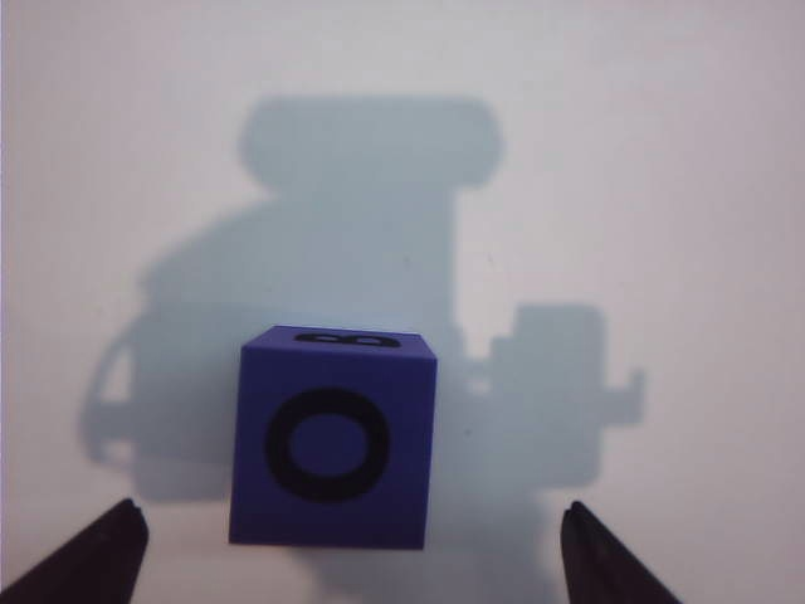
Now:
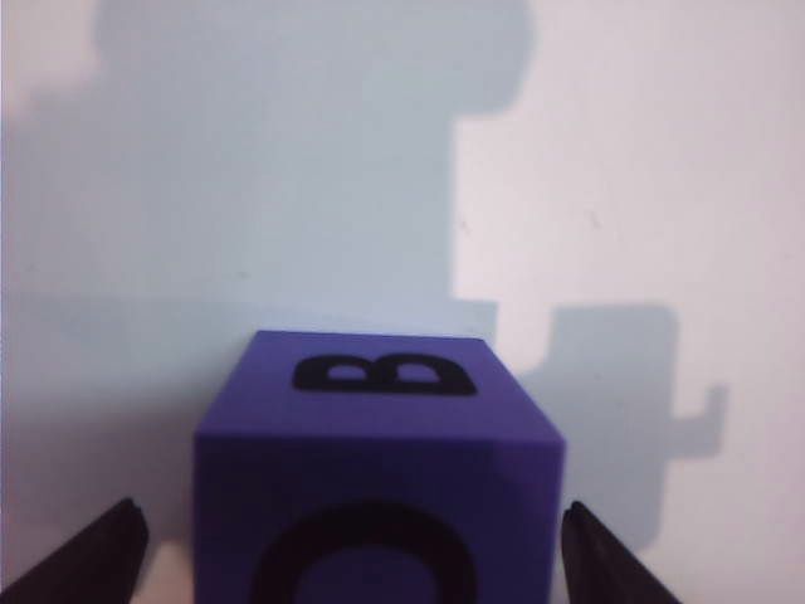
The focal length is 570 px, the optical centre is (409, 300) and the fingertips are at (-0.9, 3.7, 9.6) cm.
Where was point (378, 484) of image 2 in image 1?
[337, 377]
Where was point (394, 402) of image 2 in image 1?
[350, 345]
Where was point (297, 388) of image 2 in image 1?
[297, 340]
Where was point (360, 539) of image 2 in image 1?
[327, 408]
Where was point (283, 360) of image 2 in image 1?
[289, 333]
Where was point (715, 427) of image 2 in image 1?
[636, 398]
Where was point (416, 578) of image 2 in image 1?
[360, 434]
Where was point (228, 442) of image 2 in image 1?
[258, 348]
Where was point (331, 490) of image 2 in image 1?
[311, 378]
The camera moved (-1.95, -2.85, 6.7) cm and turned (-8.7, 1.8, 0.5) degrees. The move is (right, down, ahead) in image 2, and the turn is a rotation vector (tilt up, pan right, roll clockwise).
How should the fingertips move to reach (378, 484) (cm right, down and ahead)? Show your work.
Same point in image 1: (337, 377)
Lens distortion: small
Without the rotation = (337, 377) rotated by (8.7, -1.8, -0.5) degrees = (320, 291)
Disparity in y = 291 − 484 = -193 px
Pixels from centre = 291 − 300 = -9 px
Depth = (focal length × move down − pixels from centre × move ahead) ÷ disparity = (570 × (-2.85) − (-9) × 6.7) ÷ (-193) = (-1624.5 − (-60.3)) ÷ (-193) = -1564.2 ÷ (-193) = 8.1 cm
Right of the camera = (x − centre x) × depth ÷ focal length = (378 − 409) × 8.1 ÷ 570 = -0.4 cm
Down from the camera = (y − centre y) × depth ÷ focal length = (484 − 300) × 8.1 ÷ 570 = 2.6 cm
From the fingertips = (right, down, depth) − fingertips = (-0.4, 2.6, 8.1) − (-0.9, 3.7, 9.6) = (0.5, -1.1, -1.5) cm
Is that point where the fingertips would close? maybe
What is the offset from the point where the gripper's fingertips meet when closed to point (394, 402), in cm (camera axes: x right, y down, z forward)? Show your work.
Same point in image 1: (350, 345)
Lens distortion: small
Without the rotation = (350, 345) rotated by (8.7, -1.8, -0.5) degrees = (332, 259)
Disparity in y = 259 − 402 = -143 px
Pixels from centre = 259 − 300 = -41 px
Depth = (focal length × move down − pixels from centre × move ahead) ÷ disparity = (570 × (-2.85) − (-41) × 6.7) ÷ (-143) = (-1624.5 − (-274.7)) ÷ (-143) = -1349.8 ÷ (-143) = 9.4 cm
Right of the camera = (x − centre x) × depth ÷ focal length = (394 − 409) × 9.4 ÷ 570 = -0.2 cm
Down from the camera = (y − centre y) × depth ÷ focal length = (402 − 300) × 9.4 ÷ 570 = 1.7 cm
From the fingertips = (right, down, depth) − fingertips = (-0.2, 1.7, 9.4) − (-0.9, 3.7, 9.6) = (0.7, -2.0, -0.2) cm
Is that point where the fingertips would close? no
